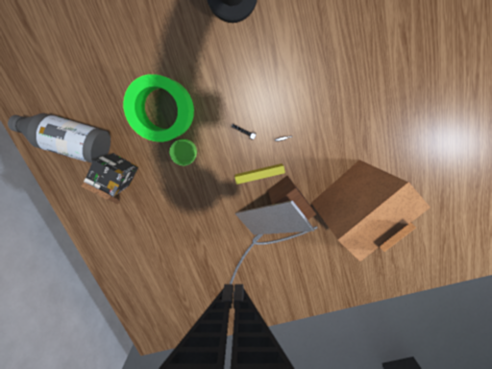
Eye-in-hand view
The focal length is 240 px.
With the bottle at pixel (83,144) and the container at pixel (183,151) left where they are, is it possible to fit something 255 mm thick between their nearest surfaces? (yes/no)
no
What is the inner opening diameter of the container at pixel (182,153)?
48 mm
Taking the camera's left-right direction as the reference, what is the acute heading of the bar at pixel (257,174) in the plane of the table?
13°
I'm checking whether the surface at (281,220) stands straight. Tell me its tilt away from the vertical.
46°
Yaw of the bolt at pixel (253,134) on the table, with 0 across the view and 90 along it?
27°
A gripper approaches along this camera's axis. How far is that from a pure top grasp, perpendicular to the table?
18°
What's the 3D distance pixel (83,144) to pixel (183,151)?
172 mm
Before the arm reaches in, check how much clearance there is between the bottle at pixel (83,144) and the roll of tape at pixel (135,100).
58 mm
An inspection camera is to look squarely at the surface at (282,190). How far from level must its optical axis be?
1°
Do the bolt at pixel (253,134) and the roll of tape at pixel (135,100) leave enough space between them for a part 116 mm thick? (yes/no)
no
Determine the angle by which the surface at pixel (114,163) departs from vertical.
0°
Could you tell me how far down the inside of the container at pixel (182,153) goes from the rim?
23 mm
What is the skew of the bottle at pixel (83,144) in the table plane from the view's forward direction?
70°
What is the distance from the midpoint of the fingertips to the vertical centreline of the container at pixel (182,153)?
117 mm
